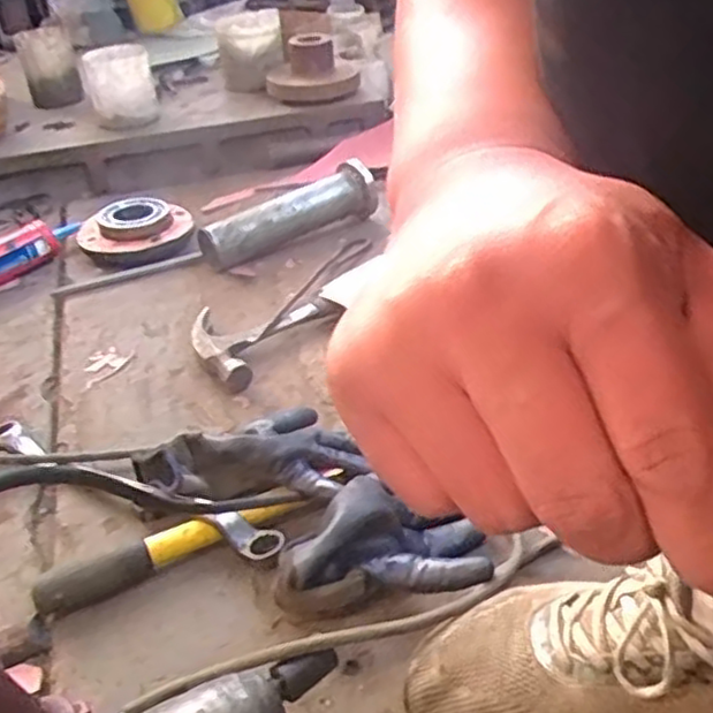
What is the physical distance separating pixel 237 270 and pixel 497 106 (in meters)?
0.77

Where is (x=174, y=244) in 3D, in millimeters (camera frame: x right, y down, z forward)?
(-242, -149, 1046)

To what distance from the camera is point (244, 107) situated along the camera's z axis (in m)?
1.30

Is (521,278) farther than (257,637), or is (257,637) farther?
(257,637)

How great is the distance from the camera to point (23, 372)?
0.85 meters

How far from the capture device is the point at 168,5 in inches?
75.63

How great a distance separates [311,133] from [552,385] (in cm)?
120.3

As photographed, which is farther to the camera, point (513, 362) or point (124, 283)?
point (124, 283)

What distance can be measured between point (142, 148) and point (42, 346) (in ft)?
1.56

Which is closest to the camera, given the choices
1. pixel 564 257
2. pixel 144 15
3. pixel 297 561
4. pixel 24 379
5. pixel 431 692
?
pixel 564 257

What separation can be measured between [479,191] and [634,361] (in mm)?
87

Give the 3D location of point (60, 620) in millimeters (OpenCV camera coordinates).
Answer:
(-218, 194, 576)

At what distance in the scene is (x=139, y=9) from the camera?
1.84 meters

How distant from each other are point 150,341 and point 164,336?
16 millimetres

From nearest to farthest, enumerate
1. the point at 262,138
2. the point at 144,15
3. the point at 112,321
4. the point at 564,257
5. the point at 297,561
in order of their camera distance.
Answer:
the point at 564,257
the point at 297,561
the point at 112,321
the point at 262,138
the point at 144,15

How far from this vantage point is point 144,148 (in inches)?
49.33

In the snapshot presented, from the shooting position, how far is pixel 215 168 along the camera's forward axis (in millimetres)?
1284

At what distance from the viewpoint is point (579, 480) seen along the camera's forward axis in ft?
0.57

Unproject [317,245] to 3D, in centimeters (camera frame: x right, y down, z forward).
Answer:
(-5.2, -14.7, 104.8)

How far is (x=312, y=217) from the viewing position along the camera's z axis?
104.9cm

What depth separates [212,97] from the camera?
138.9cm

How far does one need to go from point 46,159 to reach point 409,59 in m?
1.07

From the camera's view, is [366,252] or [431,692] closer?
[431,692]
